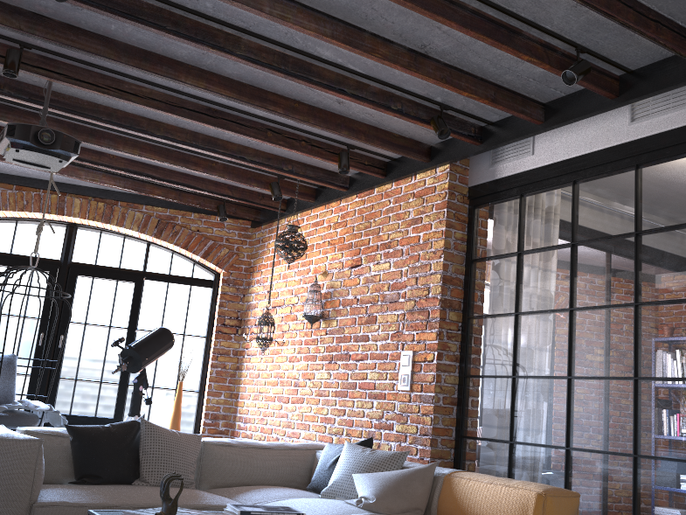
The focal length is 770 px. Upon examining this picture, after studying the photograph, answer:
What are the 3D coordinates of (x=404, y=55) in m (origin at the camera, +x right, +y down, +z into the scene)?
(0.31, -1.02, 3.89)

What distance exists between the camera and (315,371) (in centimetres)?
612

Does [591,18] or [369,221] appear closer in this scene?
[591,18]

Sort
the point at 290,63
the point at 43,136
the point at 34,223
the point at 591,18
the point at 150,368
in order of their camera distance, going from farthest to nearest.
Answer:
the point at 150,368 > the point at 34,223 > the point at 43,136 > the point at 290,63 > the point at 591,18

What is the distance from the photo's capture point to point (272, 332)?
6.34m

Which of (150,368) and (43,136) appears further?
(150,368)

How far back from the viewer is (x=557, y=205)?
4540 mm

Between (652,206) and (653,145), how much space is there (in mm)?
325

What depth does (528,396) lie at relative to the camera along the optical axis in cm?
446

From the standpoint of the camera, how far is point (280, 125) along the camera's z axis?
514 centimetres

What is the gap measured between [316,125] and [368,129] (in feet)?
1.28

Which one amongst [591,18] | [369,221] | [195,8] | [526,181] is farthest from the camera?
[369,221]

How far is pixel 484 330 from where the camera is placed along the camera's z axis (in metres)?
4.87

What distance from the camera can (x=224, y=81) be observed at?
4475mm

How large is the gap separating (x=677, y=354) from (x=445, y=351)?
5.17 feet

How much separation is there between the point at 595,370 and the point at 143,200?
4.71 metres

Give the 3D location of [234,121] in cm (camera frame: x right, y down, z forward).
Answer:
(-71, -89, 506)

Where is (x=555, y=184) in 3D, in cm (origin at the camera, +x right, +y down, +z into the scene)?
(126, -44, 456)

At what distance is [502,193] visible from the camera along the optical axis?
16.2 ft

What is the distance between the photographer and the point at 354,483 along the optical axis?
4.39 m

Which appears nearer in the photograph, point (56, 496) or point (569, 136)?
point (56, 496)

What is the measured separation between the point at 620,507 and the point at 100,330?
139 ft

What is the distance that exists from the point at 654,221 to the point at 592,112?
0.67 meters
